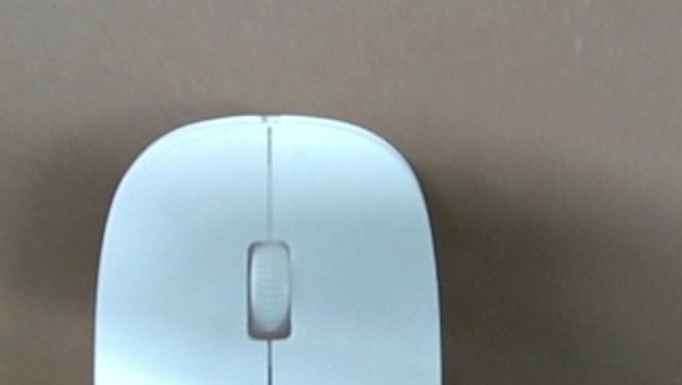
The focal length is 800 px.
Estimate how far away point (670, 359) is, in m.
0.17
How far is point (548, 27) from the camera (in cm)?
15.9
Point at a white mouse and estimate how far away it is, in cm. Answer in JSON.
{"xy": [267, 311], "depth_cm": 13.2}
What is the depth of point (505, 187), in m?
0.16
